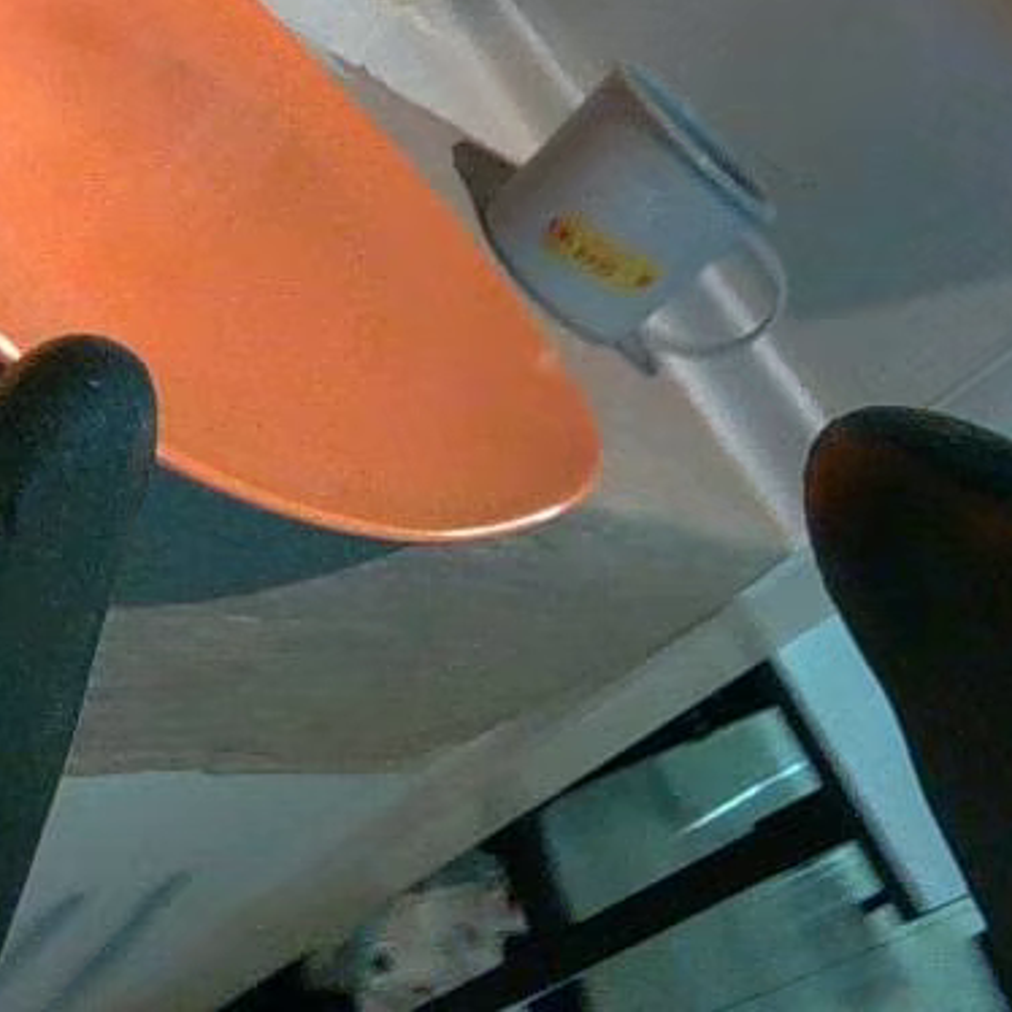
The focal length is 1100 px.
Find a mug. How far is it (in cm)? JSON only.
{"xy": [631, 201], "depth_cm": 38.7}
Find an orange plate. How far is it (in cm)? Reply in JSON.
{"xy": [41, 106], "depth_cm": 25.5}
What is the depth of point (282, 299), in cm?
28.0
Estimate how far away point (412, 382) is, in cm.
29.0
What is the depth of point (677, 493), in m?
0.370
